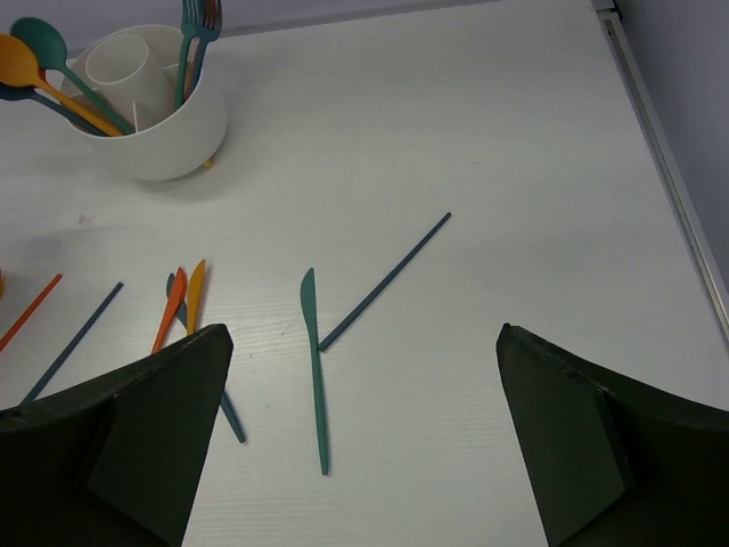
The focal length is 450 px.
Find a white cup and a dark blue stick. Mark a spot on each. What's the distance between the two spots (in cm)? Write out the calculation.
White cup: at (122, 68), depth ≈ 44.2 cm
Dark blue stick: at (385, 282), depth ≈ 43.1 cm
Offset across the image ≈ 33.6 cm
Depth offset = 44.2 − 43.1 = 1.1 cm
Distance = √(offset across the image² + depth offset²) = √(33.6² + 1.1²) = 33.6 cm
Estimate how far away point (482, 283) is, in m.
0.422
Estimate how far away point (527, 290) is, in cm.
41.5
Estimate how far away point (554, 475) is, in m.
0.105
